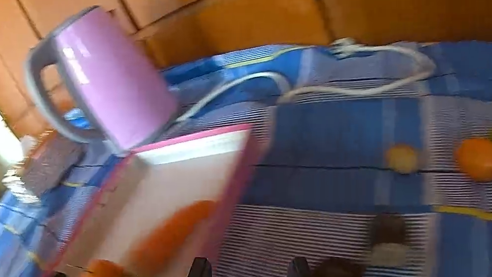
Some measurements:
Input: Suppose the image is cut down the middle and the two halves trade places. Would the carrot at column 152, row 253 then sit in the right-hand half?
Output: yes
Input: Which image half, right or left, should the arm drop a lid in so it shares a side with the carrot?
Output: left
